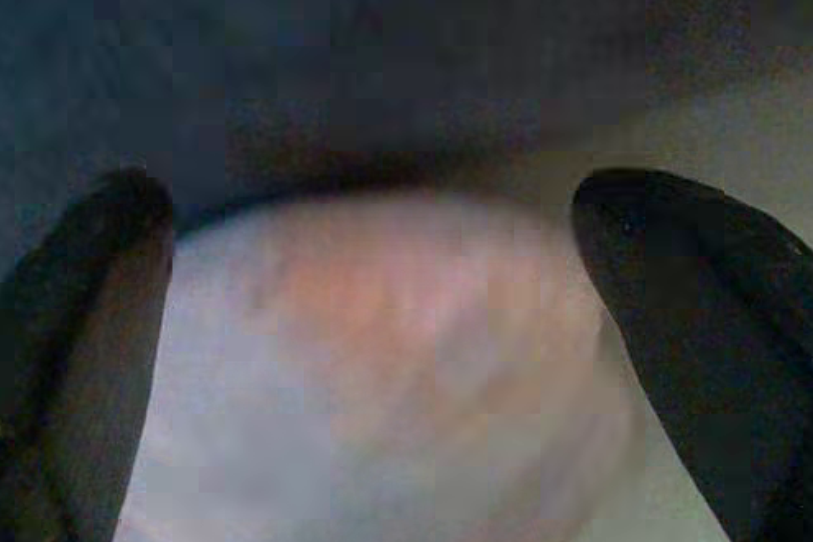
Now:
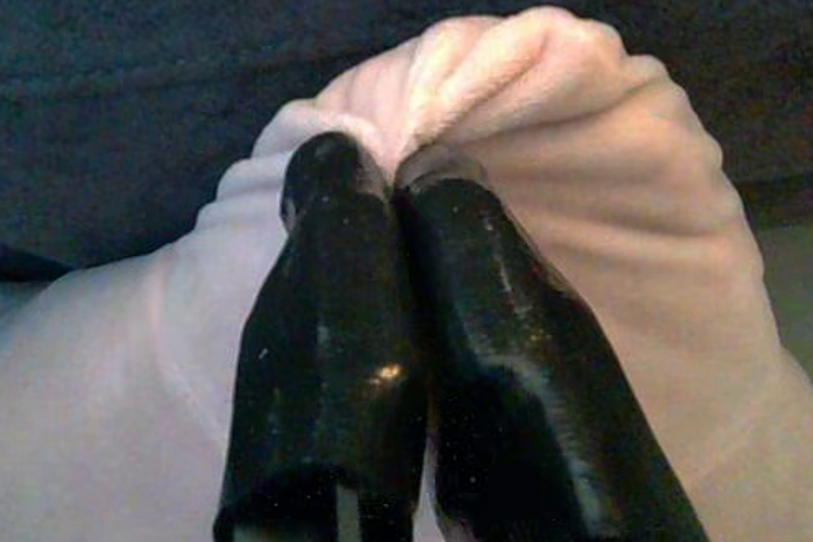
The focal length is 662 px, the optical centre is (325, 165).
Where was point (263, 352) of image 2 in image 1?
on the gripper
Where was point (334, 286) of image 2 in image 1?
on the gripper
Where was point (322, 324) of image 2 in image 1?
on the gripper
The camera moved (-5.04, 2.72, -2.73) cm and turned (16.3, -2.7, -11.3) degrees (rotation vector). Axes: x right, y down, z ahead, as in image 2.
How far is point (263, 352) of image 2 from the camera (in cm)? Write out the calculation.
Match in image 1: it moves with the camera, so can't triangulate
Estimated depth ≈ 6.1 cm
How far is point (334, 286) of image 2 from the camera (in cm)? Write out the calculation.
Match in image 1: it moves with the camera, so can't triangulate
Estimated depth ≈ 6.2 cm
